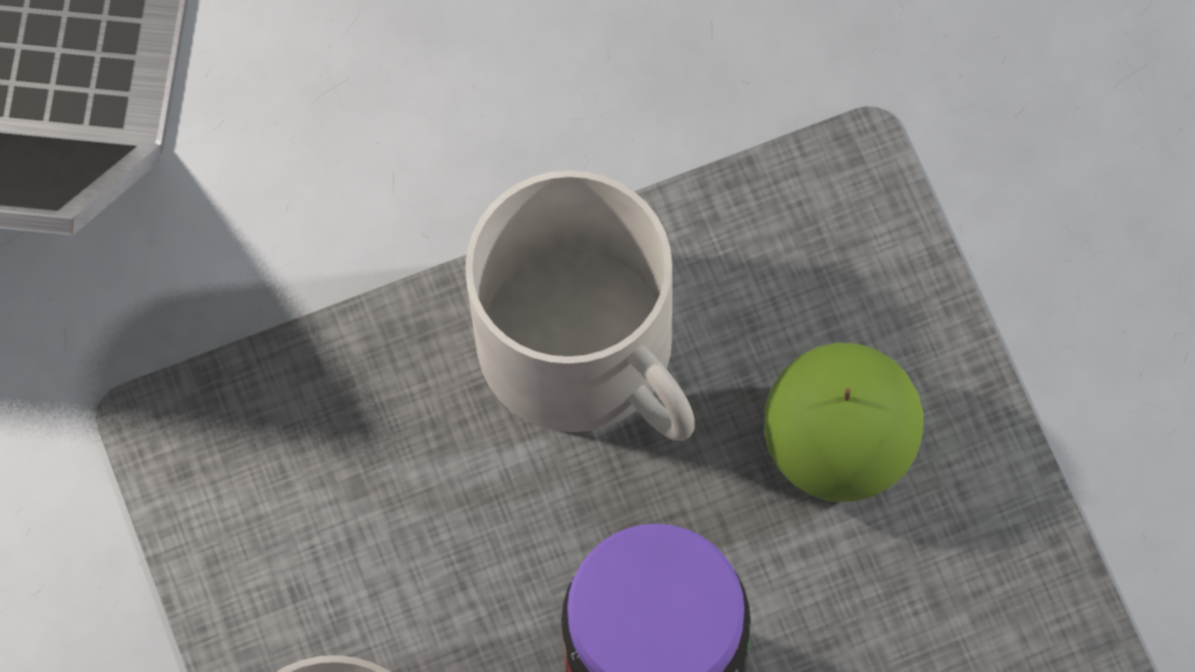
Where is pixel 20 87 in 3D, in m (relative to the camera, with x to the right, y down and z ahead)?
(-0.271, -0.117, 1.668)

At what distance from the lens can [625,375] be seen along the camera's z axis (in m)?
1.565

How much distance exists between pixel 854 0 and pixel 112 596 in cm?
44.9

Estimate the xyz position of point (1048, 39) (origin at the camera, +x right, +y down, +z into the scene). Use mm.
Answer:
(214, -140, 1680)

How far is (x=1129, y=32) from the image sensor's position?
168.1cm

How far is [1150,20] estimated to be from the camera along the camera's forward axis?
5.521 ft

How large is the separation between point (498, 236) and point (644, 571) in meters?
0.200

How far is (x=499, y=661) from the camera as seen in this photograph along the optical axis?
1.580m

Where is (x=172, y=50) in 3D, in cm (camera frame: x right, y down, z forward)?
(-20.1, -13.5, 167.4)

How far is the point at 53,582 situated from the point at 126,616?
0.122ft

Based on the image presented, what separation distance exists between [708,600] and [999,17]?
378 millimetres

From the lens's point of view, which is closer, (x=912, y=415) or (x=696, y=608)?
(x=696, y=608)

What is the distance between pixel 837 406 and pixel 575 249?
6.41 inches

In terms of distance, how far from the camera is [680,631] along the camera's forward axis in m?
1.447

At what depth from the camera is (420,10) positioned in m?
1.692

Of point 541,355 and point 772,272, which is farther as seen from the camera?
point 772,272

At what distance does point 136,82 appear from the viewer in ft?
5.474

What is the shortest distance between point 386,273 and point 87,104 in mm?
163

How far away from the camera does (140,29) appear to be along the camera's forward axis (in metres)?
1.678

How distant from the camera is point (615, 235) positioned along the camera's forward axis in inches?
63.37
